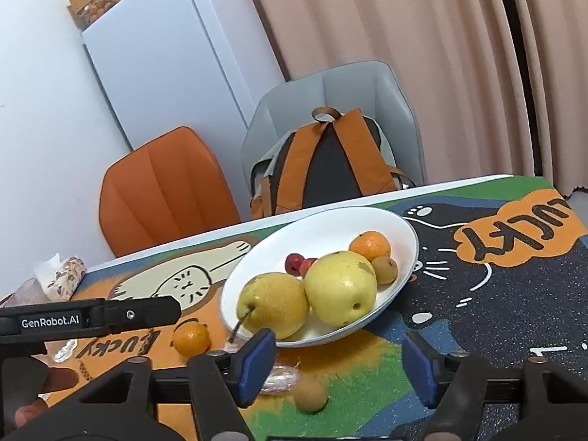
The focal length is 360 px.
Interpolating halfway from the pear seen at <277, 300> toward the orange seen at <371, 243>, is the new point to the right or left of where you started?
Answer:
right
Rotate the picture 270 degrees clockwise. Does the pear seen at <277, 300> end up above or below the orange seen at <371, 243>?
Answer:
below
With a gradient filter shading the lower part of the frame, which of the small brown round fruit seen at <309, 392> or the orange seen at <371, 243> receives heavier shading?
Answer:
the small brown round fruit
